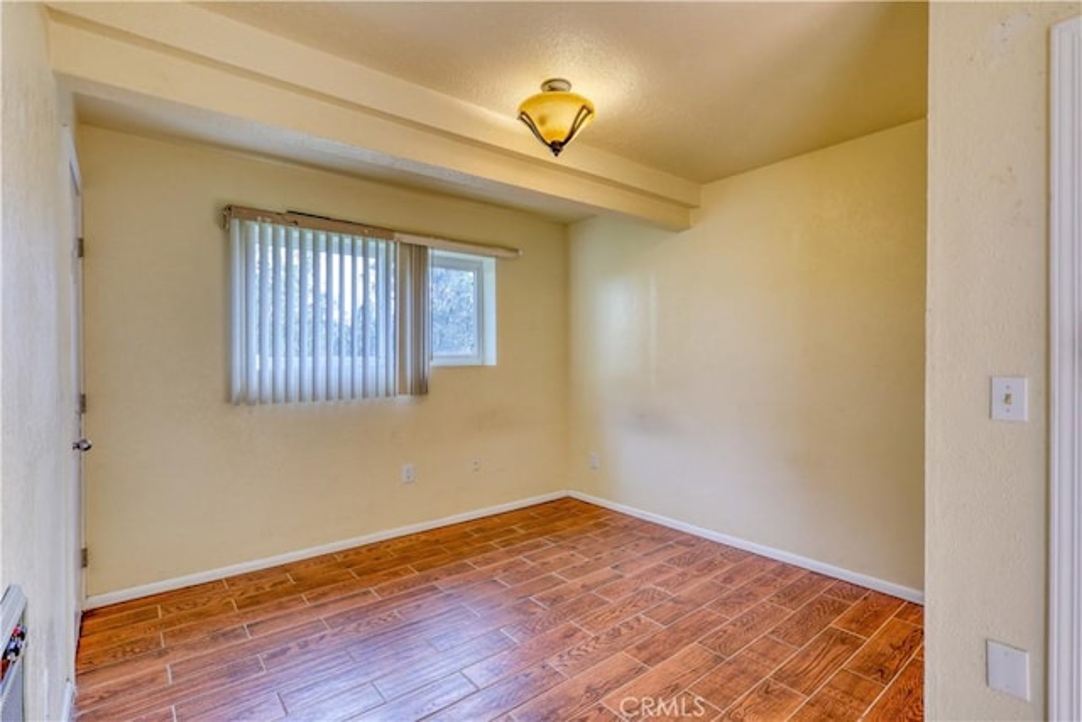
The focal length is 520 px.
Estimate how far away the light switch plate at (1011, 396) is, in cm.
138.7
